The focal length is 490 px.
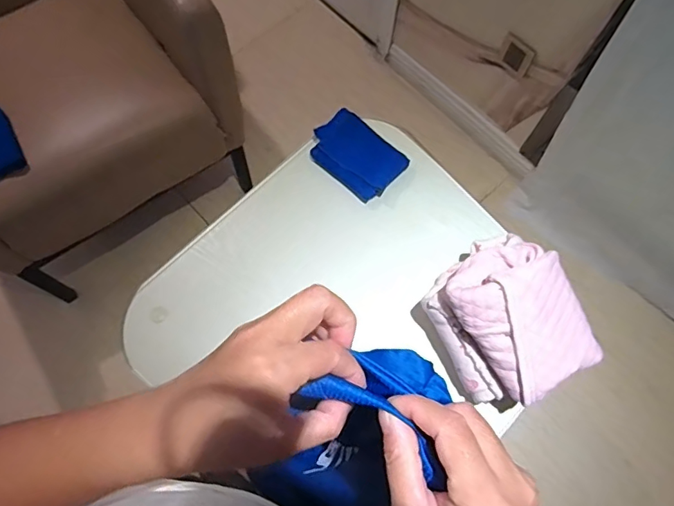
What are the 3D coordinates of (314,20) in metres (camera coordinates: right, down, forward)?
(-0.071, -0.708, 1.539)

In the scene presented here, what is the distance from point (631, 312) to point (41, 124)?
5.100 ft

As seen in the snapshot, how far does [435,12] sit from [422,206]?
0.779 meters

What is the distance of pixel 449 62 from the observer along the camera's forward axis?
1432 mm

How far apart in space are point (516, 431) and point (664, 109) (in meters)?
0.822

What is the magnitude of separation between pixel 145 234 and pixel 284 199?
28.78 inches

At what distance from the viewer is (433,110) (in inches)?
62.17

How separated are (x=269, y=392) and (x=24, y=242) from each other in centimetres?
99.0

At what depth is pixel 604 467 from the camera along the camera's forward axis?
121.9cm

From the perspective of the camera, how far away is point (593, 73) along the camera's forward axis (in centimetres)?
106.7

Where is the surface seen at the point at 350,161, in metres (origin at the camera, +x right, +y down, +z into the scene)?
(0.021, -0.151, 0.822)

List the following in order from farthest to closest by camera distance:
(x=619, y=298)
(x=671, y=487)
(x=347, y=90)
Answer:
(x=347, y=90)
(x=619, y=298)
(x=671, y=487)

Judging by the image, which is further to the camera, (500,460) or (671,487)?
(671,487)

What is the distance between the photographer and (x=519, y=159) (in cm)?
139.3

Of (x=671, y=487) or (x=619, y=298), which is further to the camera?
(x=619, y=298)

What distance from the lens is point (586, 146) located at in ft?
3.905

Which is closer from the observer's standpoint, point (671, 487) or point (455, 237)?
point (455, 237)

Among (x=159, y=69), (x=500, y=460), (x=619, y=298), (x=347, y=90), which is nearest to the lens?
(x=500, y=460)

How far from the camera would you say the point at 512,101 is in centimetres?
133.5

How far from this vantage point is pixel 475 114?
1457mm

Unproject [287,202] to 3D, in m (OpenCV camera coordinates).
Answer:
(-0.082, -0.081, 0.799)

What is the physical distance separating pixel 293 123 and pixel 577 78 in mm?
776

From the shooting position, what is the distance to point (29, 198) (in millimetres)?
948
